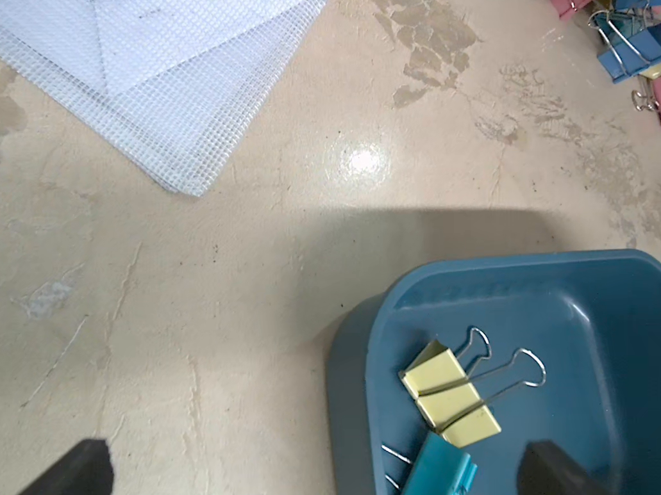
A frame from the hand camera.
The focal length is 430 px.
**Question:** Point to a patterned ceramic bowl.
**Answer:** I can't find the patterned ceramic bowl in this picture.

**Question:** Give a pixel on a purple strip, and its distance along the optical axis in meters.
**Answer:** There isn't a purple strip in this view.

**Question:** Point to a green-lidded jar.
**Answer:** I don't see any green-lidded jar in this image.

